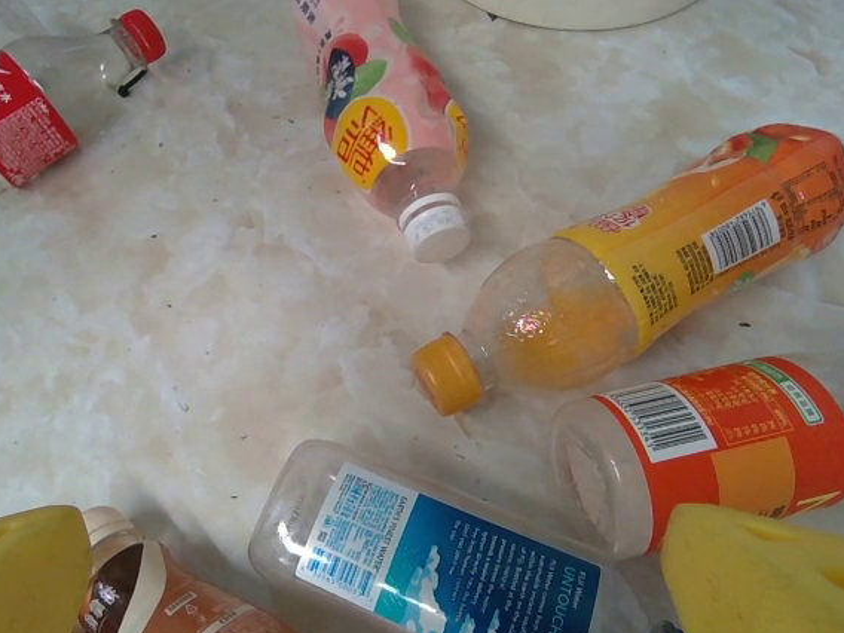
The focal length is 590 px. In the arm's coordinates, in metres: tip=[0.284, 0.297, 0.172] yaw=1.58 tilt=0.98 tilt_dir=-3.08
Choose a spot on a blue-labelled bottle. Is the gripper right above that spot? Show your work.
Blue-labelled bottle: at (448, 560)
Spot straight below the gripper: (403, 592)
Gap right in the image: about 0.015 m
Gap up in the image: about 0.009 m
Image right, in the arm's axes = (cos(yaw), sin(yaw)) = (cos(1.58), sin(1.58)) = (-0.009, 1.000)
Image up, in the arm's axes = (-sin(yaw), cos(yaw)) = (-1.000, -0.009)
Move = gap right * image right + gap up * image up = 0.015 * (-0.009, 1.000) + 0.009 * (-1.000, -0.009) = (-0.009, 0.015) m
New position = tip + move = (0.284, 0.297) + (-0.009, 0.015) = (0.275, 0.312) m
Distance to move = sqrt((-0.009)^2 + 0.015^2) = 0.017 m
Lined up (within 0.02 m)? 0.017 < 0.02, so yes
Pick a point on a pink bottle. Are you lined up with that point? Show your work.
Pink bottle: at (381, 100)
Spot straight below the gripper: (403, 592)
Gap right in the image: about -0.002 m
Gap up in the image: about 0.209 m
Image right, in the arm's axes = (cos(yaw), sin(yaw)) = (cos(1.58), sin(1.58)) = (-0.009, 1.000)
Image up, in the arm's axes = (-sin(yaw), cos(yaw)) = (-1.000, -0.009)
Move = gap right * image right + gap up * image up = -0.002 * (-0.009, 1.000) + 0.209 * (-1.000, -0.009) = (-0.209, -0.004) m
New position = tip + move = (0.284, 0.297) + (-0.209, -0.004) = (0.075, 0.293) m
Distance to move = sqrt((-0.209)^2 + (-0.004)^2) = 0.209 m
Lined up (within 0.02 m)? 0.209 >= 0.02, so no
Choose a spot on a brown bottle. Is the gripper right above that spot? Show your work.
Brown bottle: at (182, 621)
Spot straight below the gripper: (403, 592)
Gap right in the image: about -0.074 m
Gap up in the image: about -0.007 m
Image right, in the arm's axes = (cos(yaw), sin(yaw)) = (cos(1.58), sin(1.58)) = (-0.009, 1.000)
Image up, in the arm's axes = (-sin(yaw), cos(yaw)) = (-1.000, -0.009)
Move = gap right * image right + gap up * image up = -0.074 * (-0.009, 1.000) + (-0.007) * (-1.000, -0.009) = (0.008, -0.074) m
New position = tip + move = (0.284, 0.297) + (0.008, -0.074) = (0.292, 0.223) m
Distance to move = sqrt(0.008^2 + (-0.074)^2) = 0.074 m
Lined up (within 0.02 m)? 0.074 >= 0.02, so no
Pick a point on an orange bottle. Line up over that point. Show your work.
Orange bottle: at (670, 256)
Spot straight below the gripper: (403, 592)
Gap right in the image: about 0.110 m
Gap up in the image: about 0.118 m
Image right, in the arm's axes = (cos(yaw), sin(yaw)) = (cos(1.58), sin(1.58)) = (-0.009, 1.000)
Image up, in the arm's axes = (-sin(yaw), cos(yaw)) = (-1.000, -0.009)
Move = gap right * image right + gap up * image up = 0.110 * (-0.009, 1.000) + 0.118 * (-1.000, -0.009) = (-0.119, 0.109) m
New position = tip + move = (0.284, 0.297) + (-0.119, 0.109) = (0.165, 0.406) m
Distance to move = sqrt((-0.119)^2 + 0.109^2) = 0.161 m
Lined up before the move (within 0.02 m)? 0.161 >= 0.02, so no
